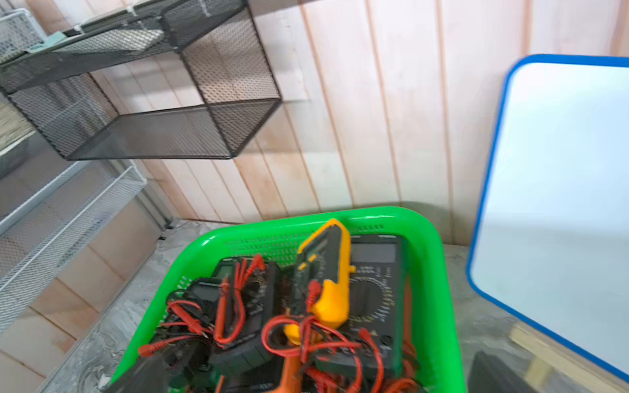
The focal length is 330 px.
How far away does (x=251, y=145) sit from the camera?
56.5 cm

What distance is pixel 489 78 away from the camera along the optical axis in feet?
1.132

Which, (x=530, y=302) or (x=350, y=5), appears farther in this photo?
(x=350, y=5)

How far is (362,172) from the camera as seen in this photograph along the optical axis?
506mm

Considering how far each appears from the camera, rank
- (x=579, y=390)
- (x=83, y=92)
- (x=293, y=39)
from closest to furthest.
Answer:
1. (x=579, y=390)
2. (x=293, y=39)
3. (x=83, y=92)

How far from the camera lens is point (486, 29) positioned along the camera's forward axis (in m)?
0.320

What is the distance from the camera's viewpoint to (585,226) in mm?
261

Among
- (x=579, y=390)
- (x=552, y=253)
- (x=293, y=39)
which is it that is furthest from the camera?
(x=293, y=39)

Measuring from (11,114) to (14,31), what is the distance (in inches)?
3.97

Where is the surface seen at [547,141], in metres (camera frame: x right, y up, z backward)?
(0.193, 0.043, -0.269)

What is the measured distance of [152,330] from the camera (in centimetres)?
41.8

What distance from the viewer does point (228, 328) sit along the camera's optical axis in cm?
32.4

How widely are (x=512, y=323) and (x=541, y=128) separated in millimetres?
223

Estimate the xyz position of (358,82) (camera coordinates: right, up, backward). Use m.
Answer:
(0.056, 0.136, -0.417)

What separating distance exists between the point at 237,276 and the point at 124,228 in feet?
1.455

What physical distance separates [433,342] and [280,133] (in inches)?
13.73

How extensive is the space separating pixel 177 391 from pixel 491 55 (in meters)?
0.488

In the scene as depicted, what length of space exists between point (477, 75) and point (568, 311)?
9.03 inches

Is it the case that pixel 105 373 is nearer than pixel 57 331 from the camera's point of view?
Yes

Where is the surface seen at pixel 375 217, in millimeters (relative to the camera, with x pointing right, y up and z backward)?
(79, -25, -433)

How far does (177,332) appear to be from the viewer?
0.369 metres

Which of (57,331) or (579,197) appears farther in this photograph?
(57,331)

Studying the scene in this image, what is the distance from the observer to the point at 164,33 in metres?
0.282
